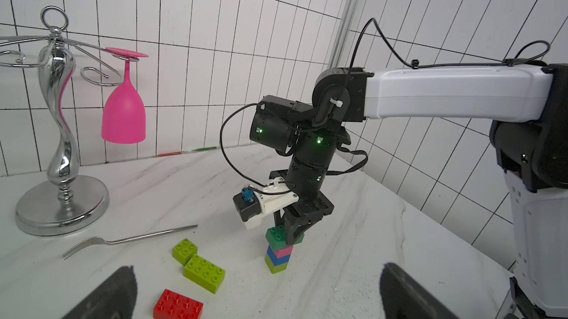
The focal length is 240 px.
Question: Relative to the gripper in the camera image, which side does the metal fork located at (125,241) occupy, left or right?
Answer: Left.

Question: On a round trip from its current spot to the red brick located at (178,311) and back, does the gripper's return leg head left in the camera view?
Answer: No.

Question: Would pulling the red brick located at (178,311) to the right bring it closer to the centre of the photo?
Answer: Yes.

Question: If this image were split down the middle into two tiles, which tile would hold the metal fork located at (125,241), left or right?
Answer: Left.

